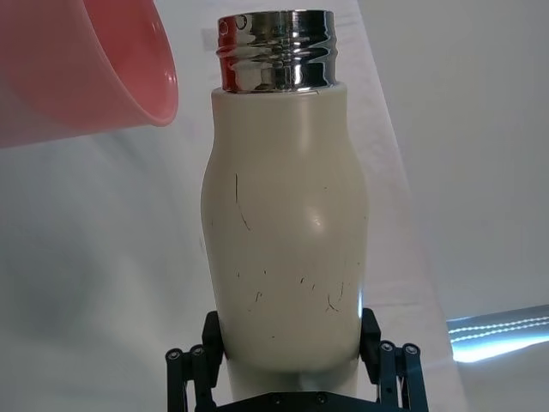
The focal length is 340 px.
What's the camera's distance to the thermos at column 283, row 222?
0.11m
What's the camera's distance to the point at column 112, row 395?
0.19m
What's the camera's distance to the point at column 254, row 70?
0.10m
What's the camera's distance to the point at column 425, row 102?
0.70m
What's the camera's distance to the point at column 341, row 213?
0.12m
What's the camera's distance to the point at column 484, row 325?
0.76m
